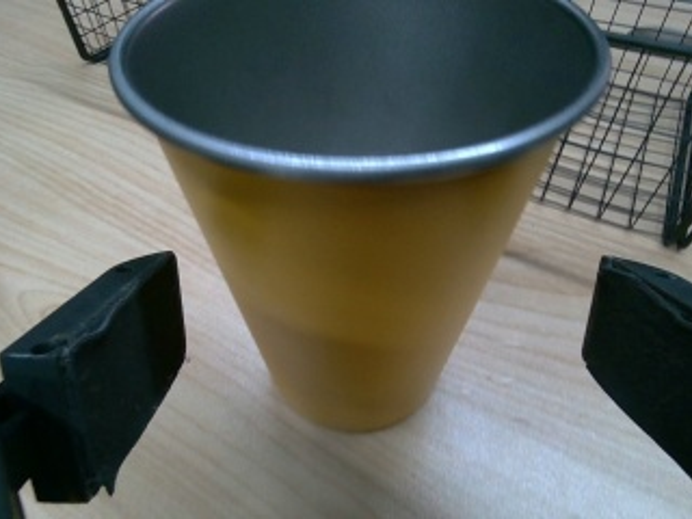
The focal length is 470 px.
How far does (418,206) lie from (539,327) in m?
0.129

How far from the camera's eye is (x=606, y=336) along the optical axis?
8.2 cm

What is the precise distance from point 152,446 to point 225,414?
0.078ft

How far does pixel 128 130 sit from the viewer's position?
266 mm

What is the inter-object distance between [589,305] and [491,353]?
4.6 cm

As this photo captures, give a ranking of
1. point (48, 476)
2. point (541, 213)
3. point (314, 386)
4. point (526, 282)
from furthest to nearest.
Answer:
point (541, 213)
point (526, 282)
point (314, 386)
point (48, 476)

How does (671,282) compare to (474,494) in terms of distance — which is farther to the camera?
(474,494)

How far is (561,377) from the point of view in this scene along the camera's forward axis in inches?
6.31

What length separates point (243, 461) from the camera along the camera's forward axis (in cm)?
14.3

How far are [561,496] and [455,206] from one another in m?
0.112

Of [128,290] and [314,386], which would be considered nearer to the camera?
[128,290]

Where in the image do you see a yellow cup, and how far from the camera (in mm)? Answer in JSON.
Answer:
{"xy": [364, 217], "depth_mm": 66}

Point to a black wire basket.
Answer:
[688,141]

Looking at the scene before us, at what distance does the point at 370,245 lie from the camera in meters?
0.072

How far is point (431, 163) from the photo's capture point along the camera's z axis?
60 mm

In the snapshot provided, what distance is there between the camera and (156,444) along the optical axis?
14.7cm

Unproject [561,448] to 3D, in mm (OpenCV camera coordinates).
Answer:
(67, 59, 145)

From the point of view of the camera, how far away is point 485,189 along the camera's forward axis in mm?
69

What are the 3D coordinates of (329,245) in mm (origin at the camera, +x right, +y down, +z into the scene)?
(-2, -2, 73)

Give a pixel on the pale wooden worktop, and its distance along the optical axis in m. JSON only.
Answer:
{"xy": [7, 184], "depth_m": 0.235}
